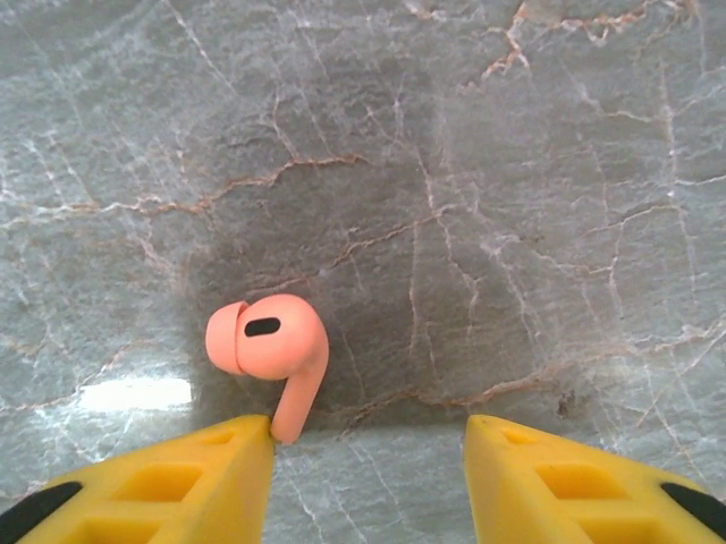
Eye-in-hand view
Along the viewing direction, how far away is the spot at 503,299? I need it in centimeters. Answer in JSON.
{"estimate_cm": 8.9}
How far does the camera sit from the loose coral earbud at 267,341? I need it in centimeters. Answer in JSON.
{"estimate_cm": 7.8}
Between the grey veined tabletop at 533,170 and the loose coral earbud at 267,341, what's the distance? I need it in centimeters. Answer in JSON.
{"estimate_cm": 5.8}
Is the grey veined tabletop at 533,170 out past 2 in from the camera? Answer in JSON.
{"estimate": true}
